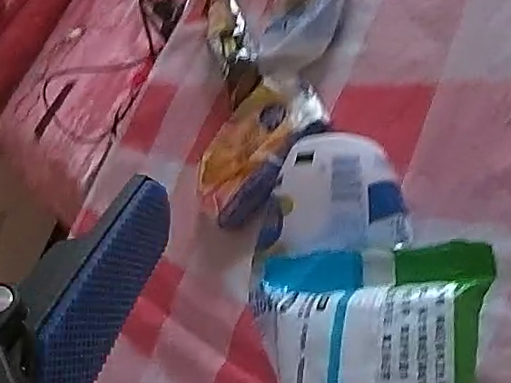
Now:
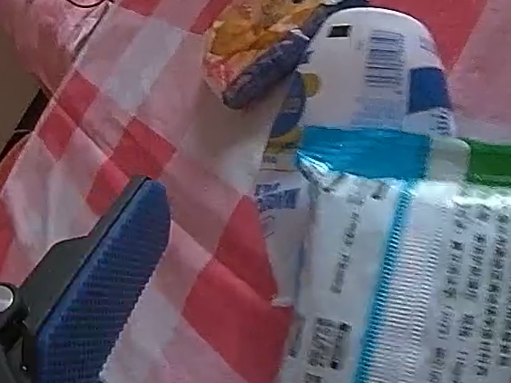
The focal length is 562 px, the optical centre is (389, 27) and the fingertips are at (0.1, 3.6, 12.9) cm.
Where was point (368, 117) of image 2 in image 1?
[336, 229]
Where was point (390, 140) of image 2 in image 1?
[332, 258]
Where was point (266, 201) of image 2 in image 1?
[258, 306]
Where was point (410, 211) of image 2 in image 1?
[346, 316]
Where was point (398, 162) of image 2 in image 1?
[340, 276]
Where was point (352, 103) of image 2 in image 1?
[322, 218]
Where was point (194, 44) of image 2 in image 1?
[190, 174]
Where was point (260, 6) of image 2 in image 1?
[240, 137]
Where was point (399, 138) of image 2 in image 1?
[339, 255]
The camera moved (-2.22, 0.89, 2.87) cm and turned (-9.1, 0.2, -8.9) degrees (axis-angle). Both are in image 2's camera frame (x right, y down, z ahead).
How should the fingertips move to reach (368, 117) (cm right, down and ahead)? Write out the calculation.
Same point in image 1: (336, 229)
Lens distortion: too large to triangulate
Estimated depth ≈ 15.6 cm
Right of the camera = (x - centre x) · depth / focal length = (368 - 389) · 15.6 / 562 = -0.6 cm
Down from the camera = (y - centre y) · depth / focal length = (117 - 27) · 15.6 / 562 = 2.5 cm
From the fingertips = (right, down, depth) - fingertips = (-0.6, 2.5, 15.6) - (0.1, 3.6, 12.9) = (-0.7, -1.1, 2.7) cm
Would closing now pinch that exact spot? no
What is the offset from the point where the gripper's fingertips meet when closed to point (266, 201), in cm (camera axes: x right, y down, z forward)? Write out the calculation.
Same point in image 1: (258, 306)
Lens distortion: too large to triangulate
Estimated depth ≈ 15.8 cm
Right of the camera ≈ -3.6 cm
Down from the camera ≈ 5.2 cm
From the fingertips = (right, down, depth) - fingertips = (-3.6, 5.2, 15.8) - (0.1, 3.6, 12.9) = (-3.7, 1.6, 2.9) cm
Would closing now pinch that exact spot? no
